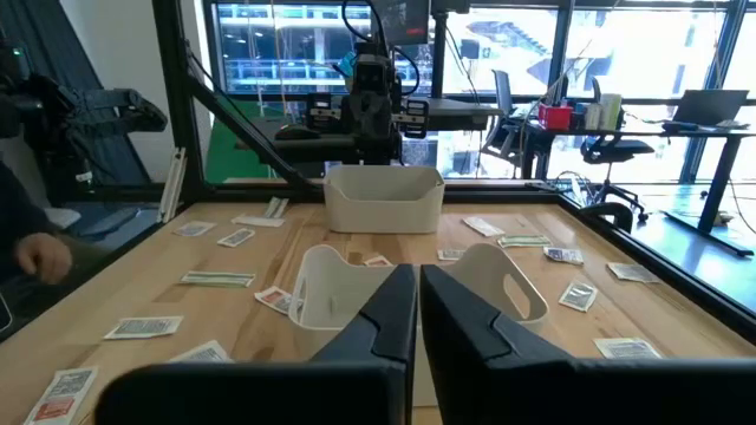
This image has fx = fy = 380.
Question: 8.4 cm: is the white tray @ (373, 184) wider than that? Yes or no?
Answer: Yes.

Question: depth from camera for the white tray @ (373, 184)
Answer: About 71.0 cm.

